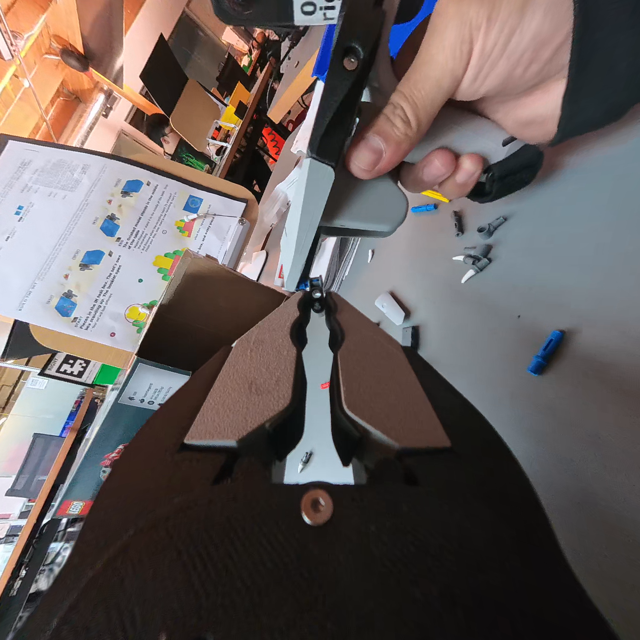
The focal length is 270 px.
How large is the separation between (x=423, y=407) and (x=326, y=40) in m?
0.452

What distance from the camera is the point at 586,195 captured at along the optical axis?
14.7 centimetres

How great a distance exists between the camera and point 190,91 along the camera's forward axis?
5.309ft

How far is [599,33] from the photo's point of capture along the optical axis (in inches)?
3.86

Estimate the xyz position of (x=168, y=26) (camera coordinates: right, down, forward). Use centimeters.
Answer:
(-278.5, -540.2, 493.6)

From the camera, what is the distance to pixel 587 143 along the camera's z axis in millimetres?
155

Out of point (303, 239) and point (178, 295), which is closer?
point (303, 239)

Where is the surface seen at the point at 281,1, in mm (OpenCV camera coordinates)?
(-21, -173, 146)

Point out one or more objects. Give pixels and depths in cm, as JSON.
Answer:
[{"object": "table", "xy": [519, 433], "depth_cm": 13.1}]

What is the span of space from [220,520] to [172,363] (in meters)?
0.352

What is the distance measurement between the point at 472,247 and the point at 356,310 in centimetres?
12.0

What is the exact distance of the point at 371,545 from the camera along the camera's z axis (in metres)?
0.045

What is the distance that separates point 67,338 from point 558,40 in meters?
0.533

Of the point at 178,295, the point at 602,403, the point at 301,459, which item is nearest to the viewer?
the point at 602,403

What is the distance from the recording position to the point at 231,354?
9.1cm

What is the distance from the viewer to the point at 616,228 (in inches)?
5.19

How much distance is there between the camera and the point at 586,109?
0.378 feet

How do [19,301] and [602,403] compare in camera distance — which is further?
[19,301]
